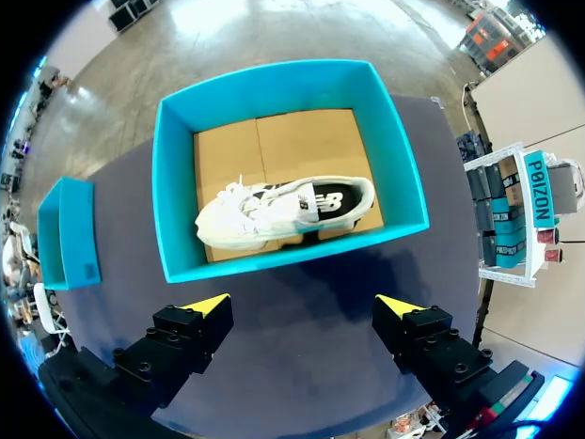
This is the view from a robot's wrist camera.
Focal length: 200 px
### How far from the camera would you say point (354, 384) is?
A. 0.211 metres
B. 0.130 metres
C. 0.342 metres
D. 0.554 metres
C

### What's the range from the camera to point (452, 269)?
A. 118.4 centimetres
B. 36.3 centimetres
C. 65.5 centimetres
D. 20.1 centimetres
B

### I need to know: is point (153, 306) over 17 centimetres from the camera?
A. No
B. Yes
B

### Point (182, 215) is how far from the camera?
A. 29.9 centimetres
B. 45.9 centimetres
A

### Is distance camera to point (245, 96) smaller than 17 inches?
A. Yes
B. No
A

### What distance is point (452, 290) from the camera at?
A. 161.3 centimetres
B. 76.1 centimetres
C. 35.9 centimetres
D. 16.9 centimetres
C

